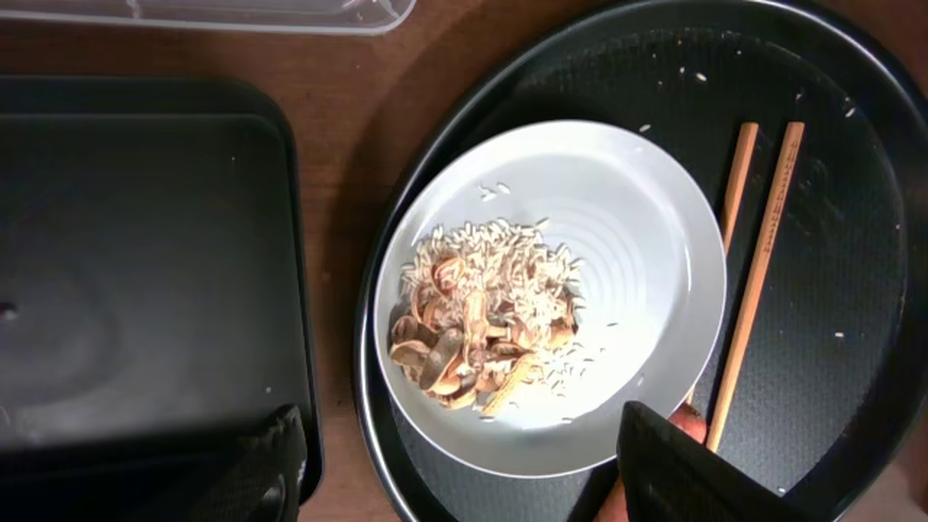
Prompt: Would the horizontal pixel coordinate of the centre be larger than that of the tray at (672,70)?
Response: no

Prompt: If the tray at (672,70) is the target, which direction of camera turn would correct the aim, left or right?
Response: right

